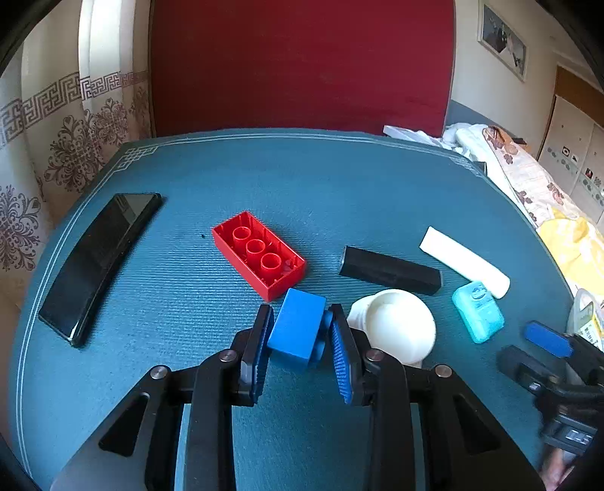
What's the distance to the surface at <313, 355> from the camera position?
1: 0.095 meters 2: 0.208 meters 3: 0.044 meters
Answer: 1
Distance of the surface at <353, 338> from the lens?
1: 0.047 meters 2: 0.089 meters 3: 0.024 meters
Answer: 2
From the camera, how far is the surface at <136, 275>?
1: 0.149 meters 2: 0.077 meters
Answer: 1
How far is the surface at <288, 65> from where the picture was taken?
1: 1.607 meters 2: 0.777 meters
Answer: 2
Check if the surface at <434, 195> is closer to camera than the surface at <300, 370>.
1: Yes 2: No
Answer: 2
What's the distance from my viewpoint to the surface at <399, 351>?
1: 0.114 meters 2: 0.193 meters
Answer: 1
